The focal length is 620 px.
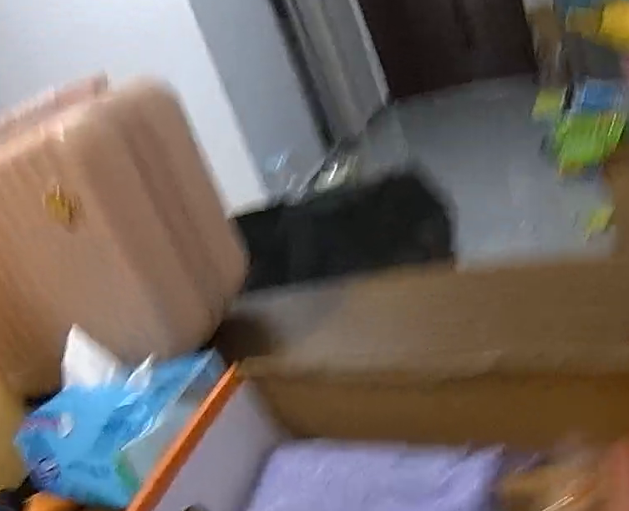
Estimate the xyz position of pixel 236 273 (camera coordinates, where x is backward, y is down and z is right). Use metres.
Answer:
(-0.546, 0.015, -0.068)

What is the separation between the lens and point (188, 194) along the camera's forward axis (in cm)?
50.3

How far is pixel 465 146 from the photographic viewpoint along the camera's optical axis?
332.2cm

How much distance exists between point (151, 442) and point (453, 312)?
23.3cm

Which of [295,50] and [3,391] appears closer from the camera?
[3,391]

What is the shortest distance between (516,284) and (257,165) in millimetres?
2461

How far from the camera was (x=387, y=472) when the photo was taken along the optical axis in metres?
0.276

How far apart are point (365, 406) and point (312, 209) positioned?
2.766ft

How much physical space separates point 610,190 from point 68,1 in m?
2.445

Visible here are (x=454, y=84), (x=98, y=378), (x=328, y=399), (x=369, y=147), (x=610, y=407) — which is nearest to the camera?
(x=610, y=407)

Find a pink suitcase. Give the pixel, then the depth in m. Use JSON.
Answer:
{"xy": [70, 229], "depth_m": 0.438}

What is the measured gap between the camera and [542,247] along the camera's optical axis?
6.730 ft

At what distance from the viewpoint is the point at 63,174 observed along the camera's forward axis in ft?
1.372

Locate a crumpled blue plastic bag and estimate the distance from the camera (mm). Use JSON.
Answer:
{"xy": [112, 429], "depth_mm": 365}

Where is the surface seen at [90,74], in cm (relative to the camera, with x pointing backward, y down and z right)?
(-277.8, -91.5, -105.9)

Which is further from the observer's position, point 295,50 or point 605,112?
point 295,50

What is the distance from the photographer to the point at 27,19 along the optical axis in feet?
8.922

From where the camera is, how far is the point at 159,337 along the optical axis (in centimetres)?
46.2

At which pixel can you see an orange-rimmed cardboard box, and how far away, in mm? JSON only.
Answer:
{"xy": [162, 479], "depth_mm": 278}

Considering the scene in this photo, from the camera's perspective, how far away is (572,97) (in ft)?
9.068
